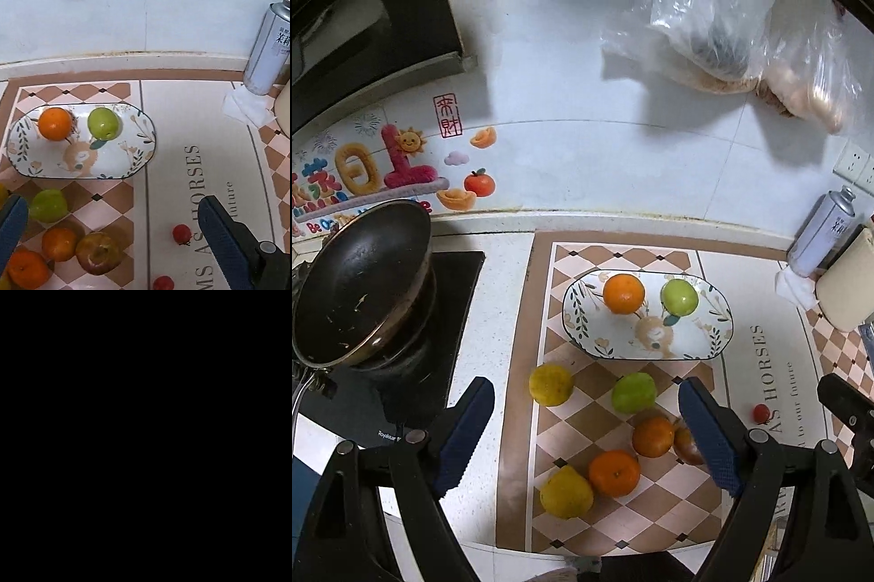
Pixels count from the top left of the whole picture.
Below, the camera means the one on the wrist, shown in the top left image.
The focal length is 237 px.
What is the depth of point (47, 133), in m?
0.411
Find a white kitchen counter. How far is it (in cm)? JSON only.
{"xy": [174, 66], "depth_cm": 53.0}
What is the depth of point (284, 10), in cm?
31.4
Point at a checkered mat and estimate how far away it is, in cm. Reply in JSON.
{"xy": [98, 202], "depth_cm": 37.8}
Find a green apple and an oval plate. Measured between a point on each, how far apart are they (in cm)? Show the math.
Green apple: pixel (103, 124), depth ≈ 40.0 cm
Oval plate: pixel (52, 164), depth ≈ 41.3 cm
Difference in the image plane ≈ 11.6 cm
Depth difference = 41.3 − 40.0 = 1.3 cm
Straight-line distance = √(difference in the image plane² + depth difference²) = √(11.6² + 1.3²) = 11.7 cm
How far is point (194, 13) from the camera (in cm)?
41.8
